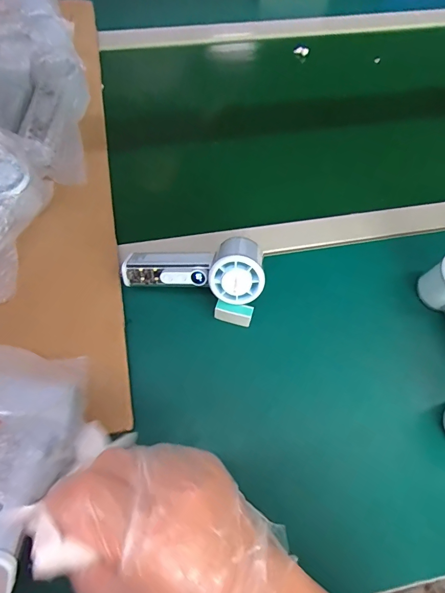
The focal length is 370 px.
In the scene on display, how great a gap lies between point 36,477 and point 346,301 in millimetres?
358

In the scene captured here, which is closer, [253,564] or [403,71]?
[253,564]

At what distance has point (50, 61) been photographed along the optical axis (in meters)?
0.49

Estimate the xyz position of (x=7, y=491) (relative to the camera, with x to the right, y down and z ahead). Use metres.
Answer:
(-0.115, 0.105, 0.201)

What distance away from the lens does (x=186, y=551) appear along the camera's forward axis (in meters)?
0.17

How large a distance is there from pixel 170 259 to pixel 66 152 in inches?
9.04

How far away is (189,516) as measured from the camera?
0.579ft

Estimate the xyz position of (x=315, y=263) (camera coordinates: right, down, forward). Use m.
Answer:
(0.115, -0.041, 0.463)

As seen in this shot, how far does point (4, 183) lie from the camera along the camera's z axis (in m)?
0.40

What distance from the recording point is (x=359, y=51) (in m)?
0.64

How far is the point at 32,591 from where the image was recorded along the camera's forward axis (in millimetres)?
306

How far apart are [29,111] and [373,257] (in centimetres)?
46.3

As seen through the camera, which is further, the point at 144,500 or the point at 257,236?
the point at 257,236

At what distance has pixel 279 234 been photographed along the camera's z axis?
0.48 meters

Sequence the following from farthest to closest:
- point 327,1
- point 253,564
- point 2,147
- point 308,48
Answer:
1. point 327,1
2. point 308,48
3. point 2,147
4. point 253,564

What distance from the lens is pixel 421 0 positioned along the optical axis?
778mm

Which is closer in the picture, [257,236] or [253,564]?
[253,564]

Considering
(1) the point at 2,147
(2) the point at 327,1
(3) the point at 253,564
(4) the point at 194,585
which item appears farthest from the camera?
(2) the point at 327,1

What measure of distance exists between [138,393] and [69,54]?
1.536 feet

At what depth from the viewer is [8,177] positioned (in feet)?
1.32

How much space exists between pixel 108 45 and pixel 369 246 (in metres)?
0.52

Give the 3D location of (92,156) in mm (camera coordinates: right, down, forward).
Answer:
(-175, -190, 505)

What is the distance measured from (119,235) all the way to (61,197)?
0.09m
